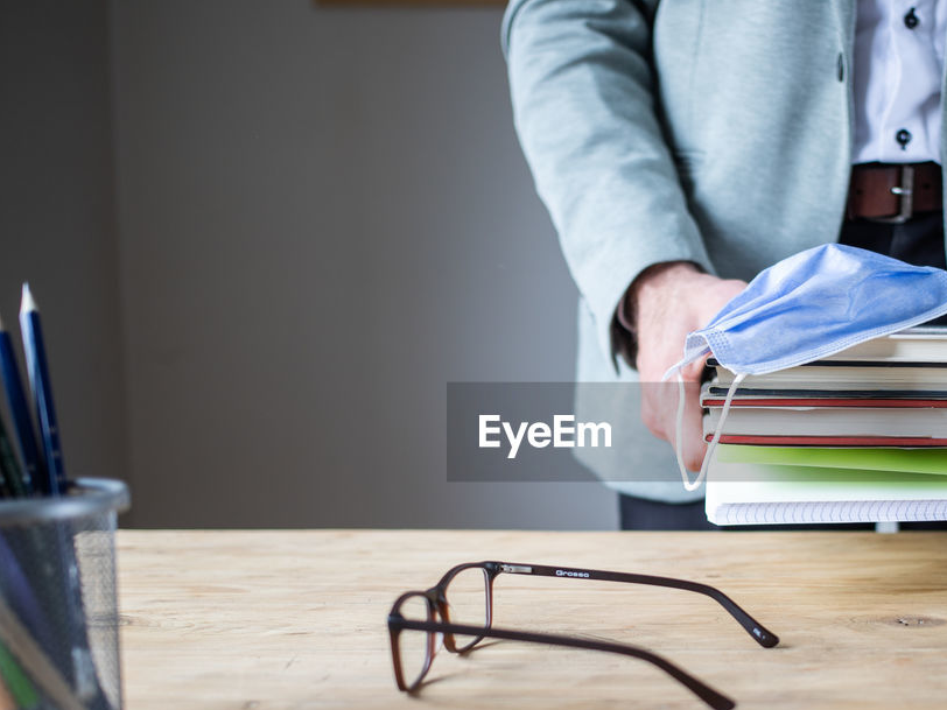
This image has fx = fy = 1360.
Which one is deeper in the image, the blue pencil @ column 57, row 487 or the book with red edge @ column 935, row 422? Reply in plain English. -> Given the book with red edge @ column 935, row 422 and the blue pencil @ column 57, row 487, the farther one from the lens is the book with red edge.
